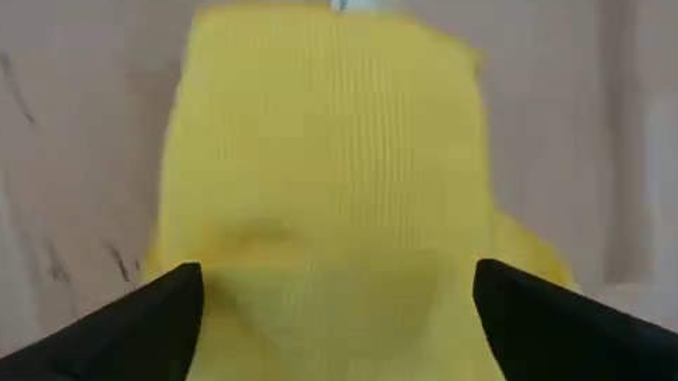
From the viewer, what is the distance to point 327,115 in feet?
0.360

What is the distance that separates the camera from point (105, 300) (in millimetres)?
145

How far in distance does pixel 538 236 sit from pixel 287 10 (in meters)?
0.111

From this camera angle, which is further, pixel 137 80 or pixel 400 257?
pixel 137 80

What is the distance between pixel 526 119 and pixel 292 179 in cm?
9.0

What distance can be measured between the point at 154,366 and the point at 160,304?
10 millimetres

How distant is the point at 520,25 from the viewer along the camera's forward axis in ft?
0.500

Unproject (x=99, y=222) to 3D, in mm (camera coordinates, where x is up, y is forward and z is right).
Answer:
(-11, 142, -79)

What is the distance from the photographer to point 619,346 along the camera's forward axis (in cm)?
6.9

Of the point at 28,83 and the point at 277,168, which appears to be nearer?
the point at 277,168

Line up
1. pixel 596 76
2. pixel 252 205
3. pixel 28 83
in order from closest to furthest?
pixel 252 205, pixel 28 83, pixel 596 76

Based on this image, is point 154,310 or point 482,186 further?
point 482,186

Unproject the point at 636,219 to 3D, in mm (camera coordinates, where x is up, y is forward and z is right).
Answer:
(-11, 166, 104)

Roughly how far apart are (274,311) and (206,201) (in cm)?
3.1

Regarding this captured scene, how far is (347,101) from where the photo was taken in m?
0.111

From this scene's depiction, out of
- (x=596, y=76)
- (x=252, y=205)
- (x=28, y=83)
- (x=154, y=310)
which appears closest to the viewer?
(x=154, y=310)

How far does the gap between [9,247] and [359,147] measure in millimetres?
121

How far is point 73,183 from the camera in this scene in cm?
14.0

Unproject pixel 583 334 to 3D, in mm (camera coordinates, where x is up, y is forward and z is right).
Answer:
(-24, 75, 40)

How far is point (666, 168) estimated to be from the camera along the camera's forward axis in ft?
0.541

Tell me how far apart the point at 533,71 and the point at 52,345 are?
6.04 inches

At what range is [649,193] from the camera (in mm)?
165

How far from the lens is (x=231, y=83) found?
11.0 cm
